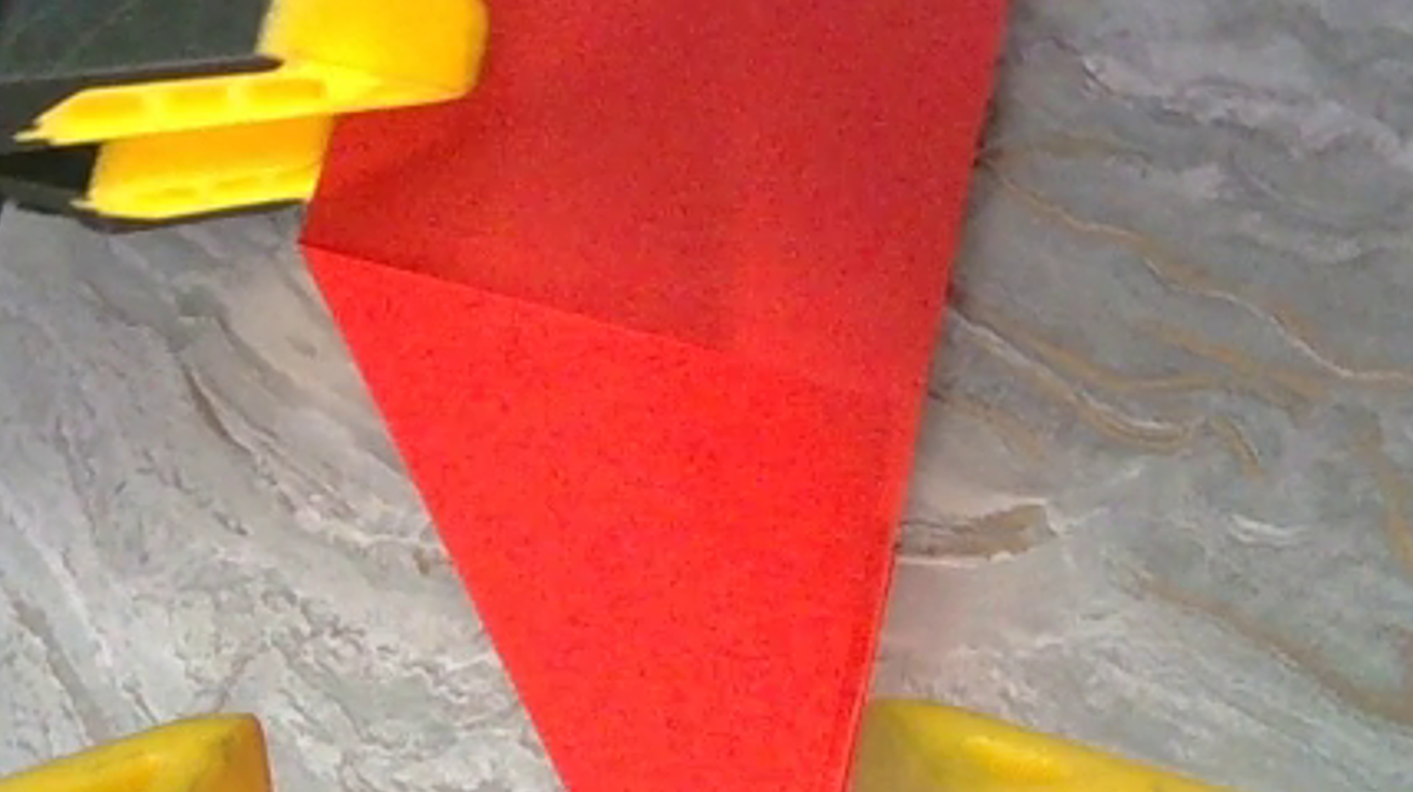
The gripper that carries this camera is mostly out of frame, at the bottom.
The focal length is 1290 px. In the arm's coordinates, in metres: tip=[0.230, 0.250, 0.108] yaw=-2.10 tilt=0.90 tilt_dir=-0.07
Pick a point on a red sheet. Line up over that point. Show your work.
Red sheet: at (635, 285)
Where the gripper would land: (909, 750)
Gap right in the image ≈ -0.028 m
Gap up in the image ≈ 0.066 m
Image right, in the arm's axes = (cos(yaw), sin(yaw)) = (cos(-2.10), sin(-2.10)) = (-0.505, -0.863)
Image up, in the arm's axes = (-sin(yaw), cos(yaw)) = (0.863, -0.505)
Move = gap right · image right + gap up · image up = -0.028 · (-0.505, -0.863) + 0.066 · (0.863, -0.505) = (0.071, -0.009) m
Goal = tip + move = (0.230, 0.250) + (0.071, -0.009) = (0.301, 0.241) m
Length of the move = √(0.071² + (-0.009)²) = 0.072 m
Lined up already (within 0.02 m)? 0.072 ≥ 0.02, so no
